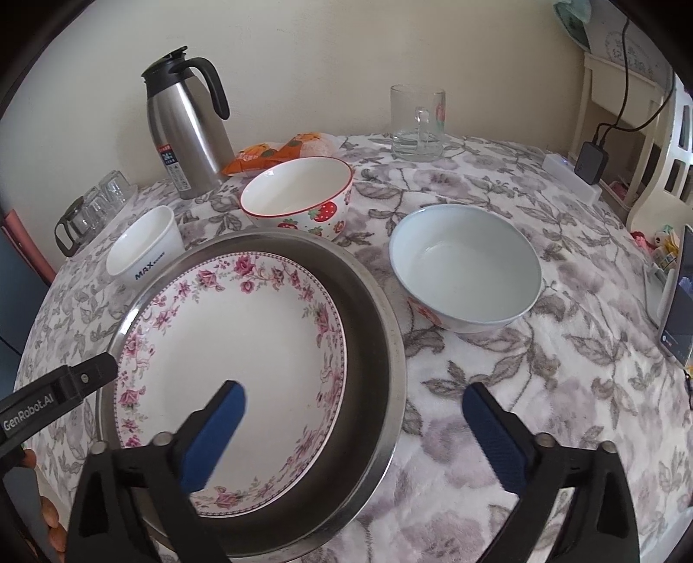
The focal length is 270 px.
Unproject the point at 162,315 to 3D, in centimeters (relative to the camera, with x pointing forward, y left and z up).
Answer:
(18.0, 15.7, -0.8)

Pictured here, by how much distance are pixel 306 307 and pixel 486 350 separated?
5.41 inches

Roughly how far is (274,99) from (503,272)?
1.697 feet

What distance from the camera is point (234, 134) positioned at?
1.481ft

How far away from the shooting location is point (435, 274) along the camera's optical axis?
0.202 metres

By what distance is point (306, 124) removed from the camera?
44.9 centimetres

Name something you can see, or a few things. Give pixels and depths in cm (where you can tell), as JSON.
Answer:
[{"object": "glass mug", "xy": [418, 123]}, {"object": "wide stainless steel plate", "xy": [381, 303], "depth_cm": 14.6}, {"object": "tabletop", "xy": [541, 389], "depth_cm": 15.8}]

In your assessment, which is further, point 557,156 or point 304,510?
point 557,156

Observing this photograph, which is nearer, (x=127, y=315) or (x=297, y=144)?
(x=127, y=315)

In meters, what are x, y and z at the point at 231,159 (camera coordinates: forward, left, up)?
(0.392, 0.215, 0.264)

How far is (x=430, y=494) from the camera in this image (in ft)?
0.434

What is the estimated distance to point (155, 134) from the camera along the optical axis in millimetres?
281

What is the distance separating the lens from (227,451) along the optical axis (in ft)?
0.434

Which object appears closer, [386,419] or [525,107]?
[386,419]

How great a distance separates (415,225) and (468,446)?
168 mm

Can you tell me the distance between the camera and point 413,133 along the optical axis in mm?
315

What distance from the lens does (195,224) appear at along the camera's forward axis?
31.1 centimetres

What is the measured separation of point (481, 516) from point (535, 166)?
50.1 centimetres
